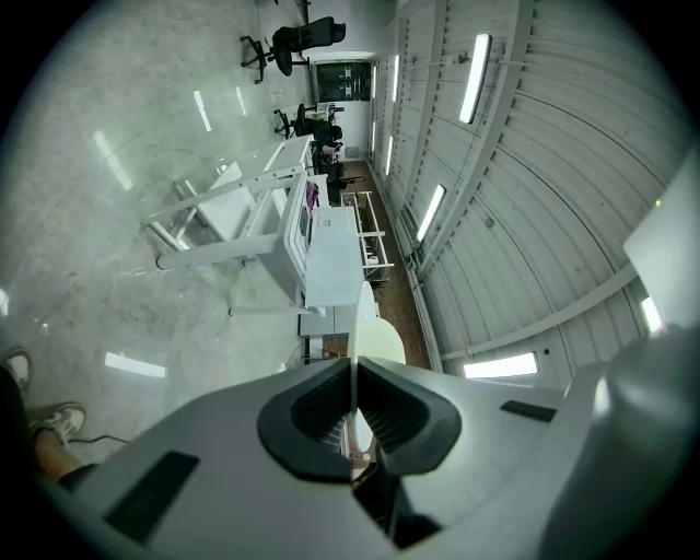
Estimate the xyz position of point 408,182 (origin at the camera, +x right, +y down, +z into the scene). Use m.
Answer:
(1.429, -2.439, 3.722)

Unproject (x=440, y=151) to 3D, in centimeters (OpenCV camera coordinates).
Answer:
(167.0, -240.8, 245.6)

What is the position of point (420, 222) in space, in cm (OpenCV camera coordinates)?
(170.3, -139.0, 382.6)

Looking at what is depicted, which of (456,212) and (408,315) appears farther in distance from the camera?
(408,315)

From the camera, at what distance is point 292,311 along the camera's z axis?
3.861 feet

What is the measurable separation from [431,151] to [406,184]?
1.273 meters

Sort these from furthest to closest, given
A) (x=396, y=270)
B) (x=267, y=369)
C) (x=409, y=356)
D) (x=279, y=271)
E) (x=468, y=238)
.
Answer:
(x=396, y=270)
(x=409, y=356)
(x=468, y=238)
(x=267, y=369)
(x=279, y=271)

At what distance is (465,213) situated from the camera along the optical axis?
2231 mm

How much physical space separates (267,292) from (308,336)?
4.476 feet

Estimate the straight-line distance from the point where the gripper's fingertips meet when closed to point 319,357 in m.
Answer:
3.302

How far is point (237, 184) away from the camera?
45.8cm

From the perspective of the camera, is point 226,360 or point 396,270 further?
point 396,270

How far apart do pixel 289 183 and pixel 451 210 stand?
2.498 meters

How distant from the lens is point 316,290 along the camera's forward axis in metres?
0.654

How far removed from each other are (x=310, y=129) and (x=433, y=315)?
15.480 feet

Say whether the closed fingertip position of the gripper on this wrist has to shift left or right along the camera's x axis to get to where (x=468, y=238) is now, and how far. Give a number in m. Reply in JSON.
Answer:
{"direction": "right", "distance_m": 1.825}

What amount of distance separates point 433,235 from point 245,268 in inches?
134.83

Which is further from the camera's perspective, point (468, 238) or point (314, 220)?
point (468, 238)

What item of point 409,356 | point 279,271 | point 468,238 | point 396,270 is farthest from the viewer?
point 396,270

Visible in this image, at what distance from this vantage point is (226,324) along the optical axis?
1110mm

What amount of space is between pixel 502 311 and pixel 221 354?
301.4cm

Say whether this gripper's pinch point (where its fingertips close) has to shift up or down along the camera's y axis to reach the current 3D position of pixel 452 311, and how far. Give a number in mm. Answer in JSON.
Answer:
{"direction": "down", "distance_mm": 578}

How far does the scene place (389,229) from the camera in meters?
4.856

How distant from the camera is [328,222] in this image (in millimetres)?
877

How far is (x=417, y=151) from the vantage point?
3.040m

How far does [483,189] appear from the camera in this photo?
5.725ft

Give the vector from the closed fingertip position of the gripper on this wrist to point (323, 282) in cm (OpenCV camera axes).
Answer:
(-12.6, -3.5, 56.4)
